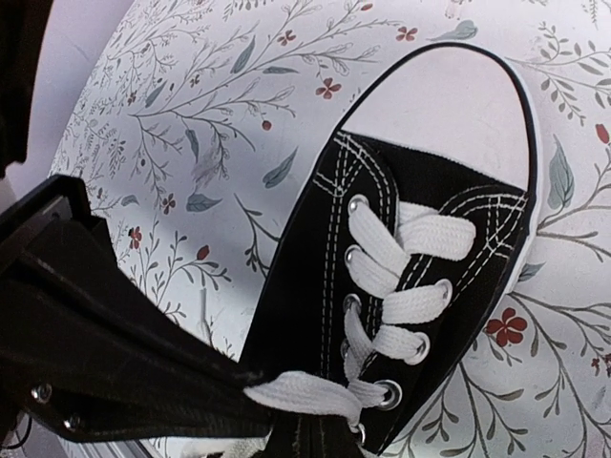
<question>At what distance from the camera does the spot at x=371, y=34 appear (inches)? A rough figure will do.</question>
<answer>Roughly 6in.</answer>
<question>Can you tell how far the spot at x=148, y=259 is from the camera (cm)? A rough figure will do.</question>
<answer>Roughly 22cm.</answer>
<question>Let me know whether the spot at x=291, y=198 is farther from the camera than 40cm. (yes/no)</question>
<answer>No.</answer>
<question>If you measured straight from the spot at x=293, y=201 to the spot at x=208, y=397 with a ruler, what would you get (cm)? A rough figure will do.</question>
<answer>Roughly 11cm.</answer>
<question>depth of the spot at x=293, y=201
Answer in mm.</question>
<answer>Roughly 164mm.</answer>
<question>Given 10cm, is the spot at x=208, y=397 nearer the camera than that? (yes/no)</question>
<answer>Yes.</answer>
